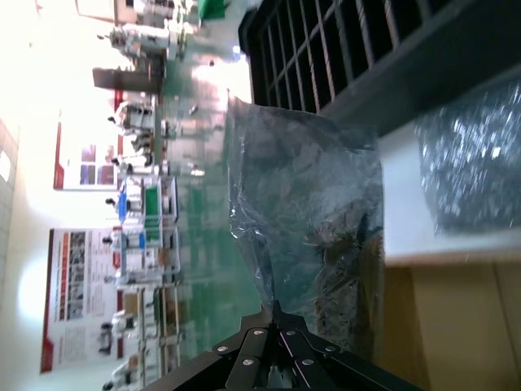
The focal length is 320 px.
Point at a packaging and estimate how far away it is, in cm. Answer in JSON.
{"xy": [469, 138], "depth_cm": 38.0}
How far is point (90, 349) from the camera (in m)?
6.175
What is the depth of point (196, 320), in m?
5.113
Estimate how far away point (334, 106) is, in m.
0.417
